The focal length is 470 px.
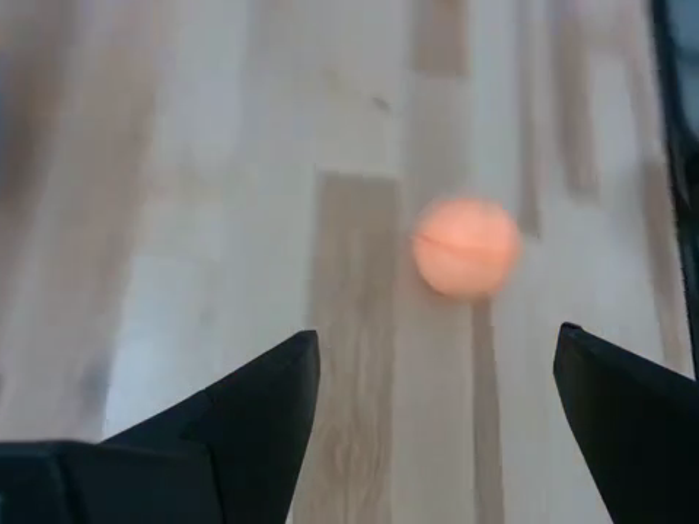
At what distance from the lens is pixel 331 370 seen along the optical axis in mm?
240

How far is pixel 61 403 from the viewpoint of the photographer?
0.223 meters

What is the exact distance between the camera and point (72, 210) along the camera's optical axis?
0.807ft

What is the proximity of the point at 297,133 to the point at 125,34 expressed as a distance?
11.0 cm

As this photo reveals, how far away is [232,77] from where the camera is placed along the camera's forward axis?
10.88 inches

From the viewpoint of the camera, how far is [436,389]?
0.243 meters

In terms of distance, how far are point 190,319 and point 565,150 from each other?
0.244 metres

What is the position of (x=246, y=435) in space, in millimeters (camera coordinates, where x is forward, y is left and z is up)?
(69, 15, -25)

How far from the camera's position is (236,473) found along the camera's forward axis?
6.6 centimetres

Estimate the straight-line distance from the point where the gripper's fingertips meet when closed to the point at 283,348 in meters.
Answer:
0.035

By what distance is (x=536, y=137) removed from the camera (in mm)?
292

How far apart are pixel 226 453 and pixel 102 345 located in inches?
7.70

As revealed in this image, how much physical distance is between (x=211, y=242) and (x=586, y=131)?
0.243 m

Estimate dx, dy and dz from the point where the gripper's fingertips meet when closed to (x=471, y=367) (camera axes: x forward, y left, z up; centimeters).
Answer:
(14.1, -4.6, -3.7)

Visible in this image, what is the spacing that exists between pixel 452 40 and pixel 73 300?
0.871 ft

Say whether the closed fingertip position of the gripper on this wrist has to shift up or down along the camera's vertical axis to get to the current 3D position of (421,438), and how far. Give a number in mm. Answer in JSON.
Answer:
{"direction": "down", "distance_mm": 70}

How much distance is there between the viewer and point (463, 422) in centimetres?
24.1

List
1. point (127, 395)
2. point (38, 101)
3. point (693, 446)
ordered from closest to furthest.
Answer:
point (693, 446) → point (127, 395) → point (38, 101)

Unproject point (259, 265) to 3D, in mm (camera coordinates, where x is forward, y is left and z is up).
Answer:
(250, 46, -2)

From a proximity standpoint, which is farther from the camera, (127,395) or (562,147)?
(562,147)

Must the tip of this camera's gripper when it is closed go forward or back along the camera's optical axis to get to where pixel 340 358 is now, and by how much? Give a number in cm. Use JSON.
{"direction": "forward", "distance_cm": 13.4}

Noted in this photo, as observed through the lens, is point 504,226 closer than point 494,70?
Yes

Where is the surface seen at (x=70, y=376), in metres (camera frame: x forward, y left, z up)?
(0.226, 0.127, -0.053)

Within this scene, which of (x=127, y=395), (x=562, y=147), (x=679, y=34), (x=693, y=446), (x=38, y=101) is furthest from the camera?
(x=679, y=34)

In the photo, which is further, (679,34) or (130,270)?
(679,34)

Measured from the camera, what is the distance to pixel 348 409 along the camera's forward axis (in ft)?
0.775

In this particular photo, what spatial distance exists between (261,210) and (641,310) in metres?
0.230
